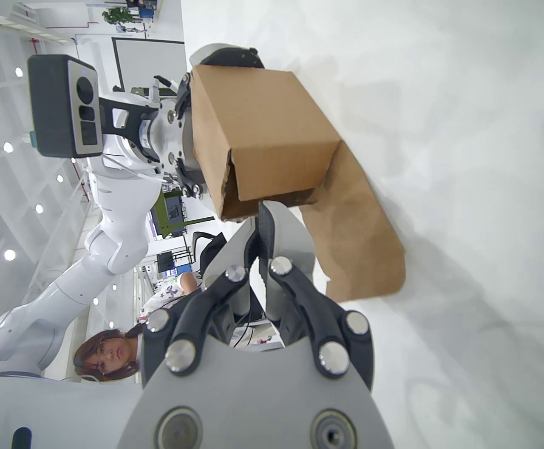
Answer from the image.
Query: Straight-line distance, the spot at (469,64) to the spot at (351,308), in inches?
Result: ~6.8 inches.
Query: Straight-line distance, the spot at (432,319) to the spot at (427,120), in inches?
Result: ~4.3 inches.
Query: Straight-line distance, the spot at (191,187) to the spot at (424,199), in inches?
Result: ~7.0 inches.
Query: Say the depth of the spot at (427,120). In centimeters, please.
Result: ~9.0 centimeters.
